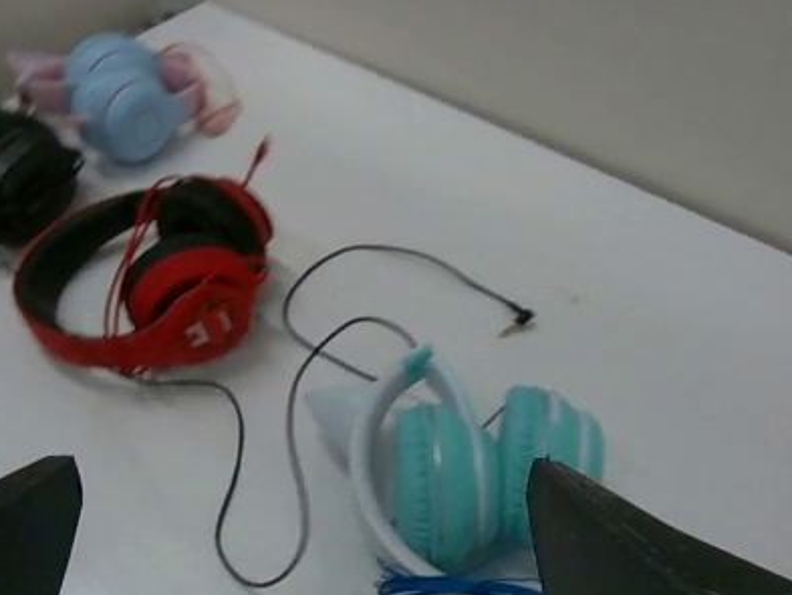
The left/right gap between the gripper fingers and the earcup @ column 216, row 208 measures 2.9 inches left.
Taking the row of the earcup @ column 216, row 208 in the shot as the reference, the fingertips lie below it.
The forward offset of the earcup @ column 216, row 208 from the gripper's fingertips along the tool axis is 13.7 inches.
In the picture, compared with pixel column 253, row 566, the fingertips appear higher.
